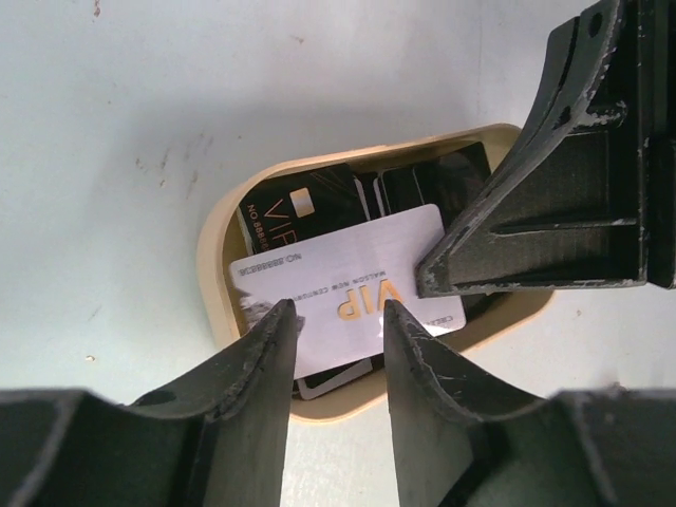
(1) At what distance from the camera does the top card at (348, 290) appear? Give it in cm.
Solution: Around 18.1 centimetres.
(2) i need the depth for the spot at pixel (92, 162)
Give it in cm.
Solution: I'd estimate 17.5 centimetres.
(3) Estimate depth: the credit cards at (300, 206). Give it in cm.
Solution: Estimated at 18.7 centimetres.
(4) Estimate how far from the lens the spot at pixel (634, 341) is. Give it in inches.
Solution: The depth is 14.2 inches.
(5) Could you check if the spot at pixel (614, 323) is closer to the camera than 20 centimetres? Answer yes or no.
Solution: no
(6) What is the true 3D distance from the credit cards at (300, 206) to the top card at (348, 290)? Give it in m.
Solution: 0.040 metres
